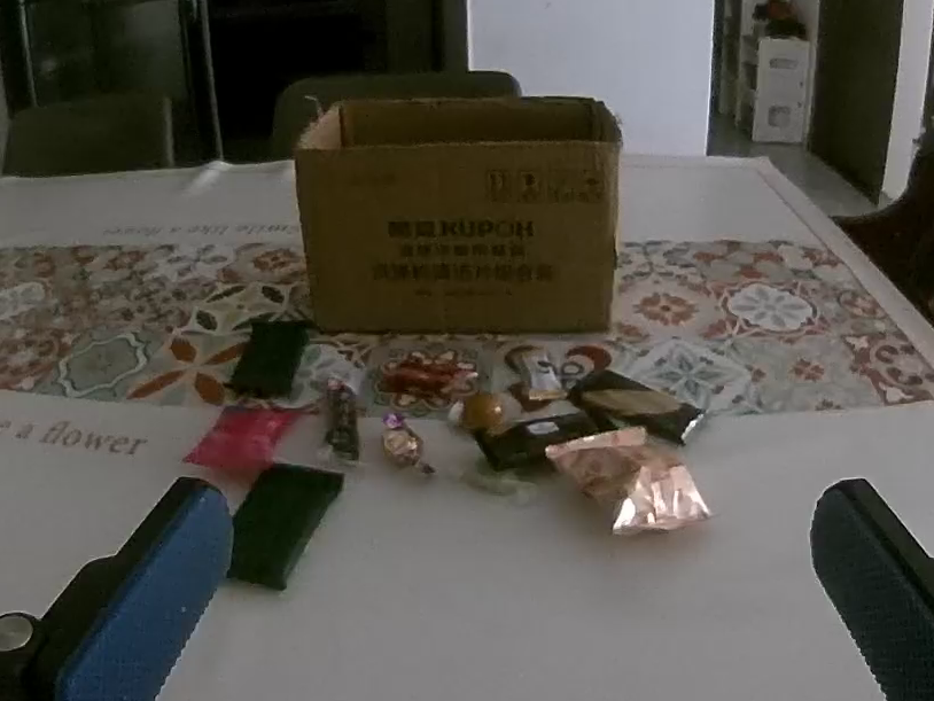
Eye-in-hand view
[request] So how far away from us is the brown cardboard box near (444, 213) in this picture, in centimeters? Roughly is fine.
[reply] Approximately 49 centimeters
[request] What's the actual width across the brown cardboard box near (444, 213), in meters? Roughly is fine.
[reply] Approximately 0.22 meters
